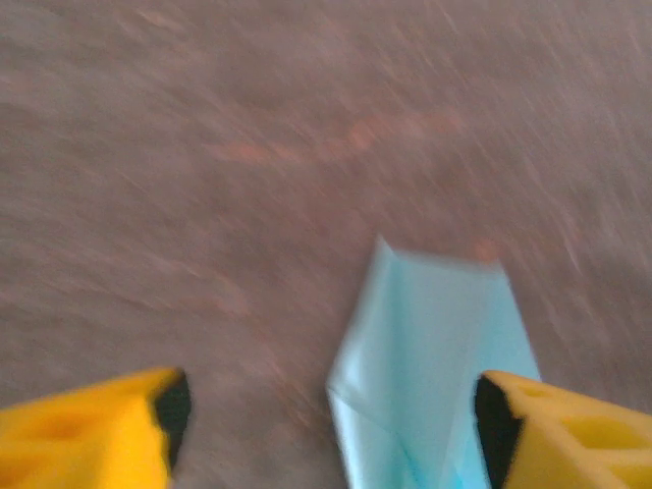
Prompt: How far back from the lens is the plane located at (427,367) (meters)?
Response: 0.224

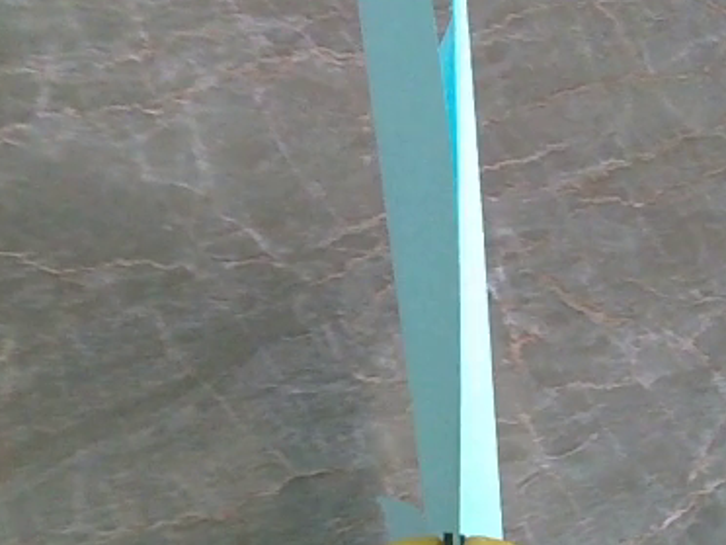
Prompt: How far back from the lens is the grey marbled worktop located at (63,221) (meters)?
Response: 0.220

